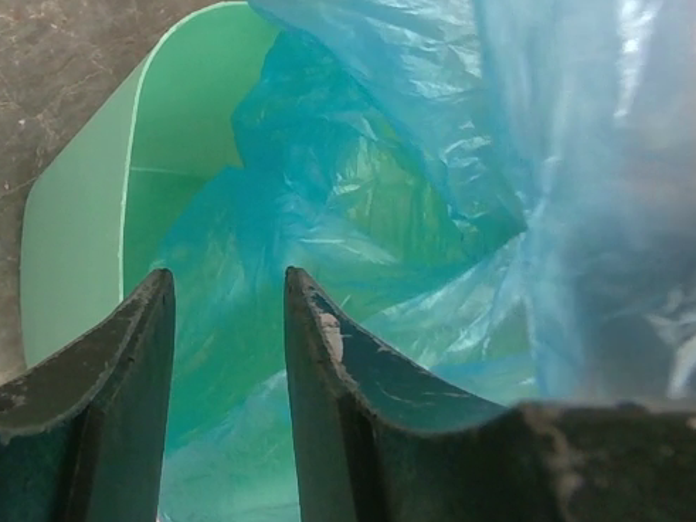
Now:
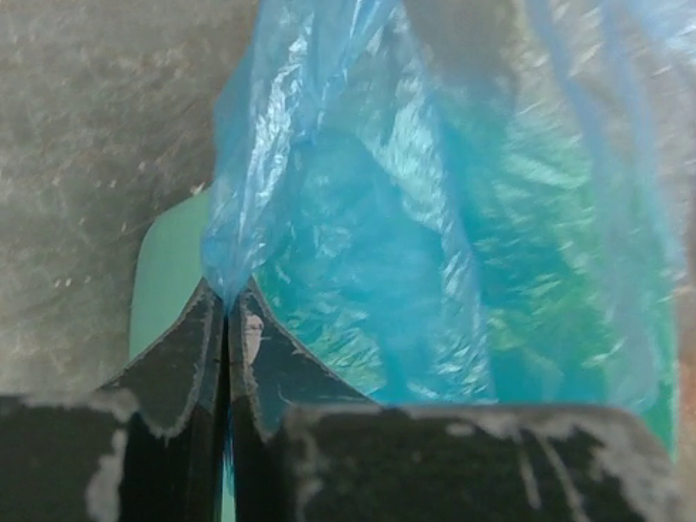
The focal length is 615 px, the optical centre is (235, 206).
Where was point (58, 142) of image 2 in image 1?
out of view
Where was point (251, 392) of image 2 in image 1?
on the gripper
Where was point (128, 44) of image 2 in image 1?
out of view
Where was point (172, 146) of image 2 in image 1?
[53, 101]
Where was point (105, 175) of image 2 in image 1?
out of view
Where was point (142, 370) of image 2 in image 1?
on the gripper
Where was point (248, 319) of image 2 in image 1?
on the gripper
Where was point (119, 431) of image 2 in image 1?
on the gripper
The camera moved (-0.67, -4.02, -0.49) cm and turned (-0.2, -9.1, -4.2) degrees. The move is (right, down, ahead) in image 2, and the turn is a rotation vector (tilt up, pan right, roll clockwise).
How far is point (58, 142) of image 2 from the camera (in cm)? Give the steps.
In image 1: out of view, so can't triangulate
Depth ≈ 44.0 cm
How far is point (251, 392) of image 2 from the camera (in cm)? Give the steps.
In image 1: it moves with the camera, so can't triangulate
Depth ≈ 7.8 cm
